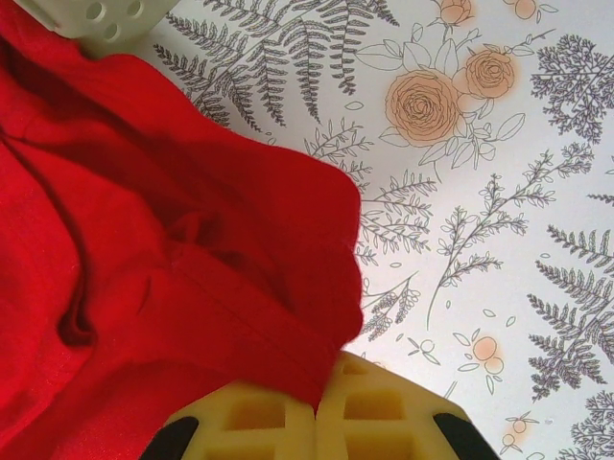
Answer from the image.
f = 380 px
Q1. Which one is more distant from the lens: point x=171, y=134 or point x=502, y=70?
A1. Point x=502, y=70 is further away.

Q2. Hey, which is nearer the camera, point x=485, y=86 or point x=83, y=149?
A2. The nearer one is point x=83, y=149.

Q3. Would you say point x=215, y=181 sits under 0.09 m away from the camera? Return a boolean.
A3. False

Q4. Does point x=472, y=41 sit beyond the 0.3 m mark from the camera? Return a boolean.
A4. False

